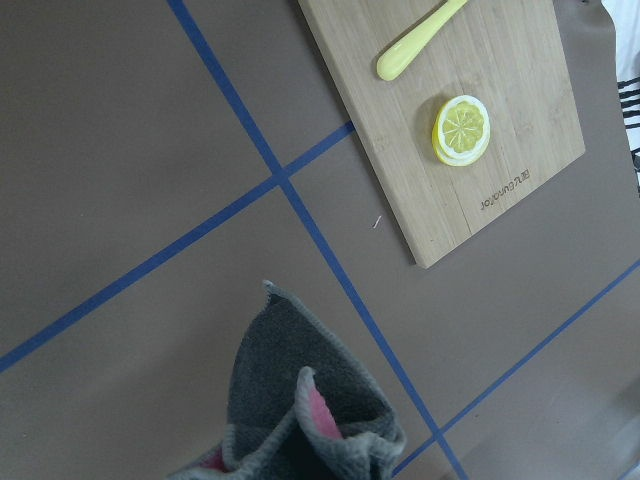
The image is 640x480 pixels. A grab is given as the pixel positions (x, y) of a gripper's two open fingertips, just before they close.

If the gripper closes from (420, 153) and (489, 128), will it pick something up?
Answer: Yes

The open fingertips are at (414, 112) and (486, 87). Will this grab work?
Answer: No

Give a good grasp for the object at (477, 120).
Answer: [[447, 175], [462, 83]]

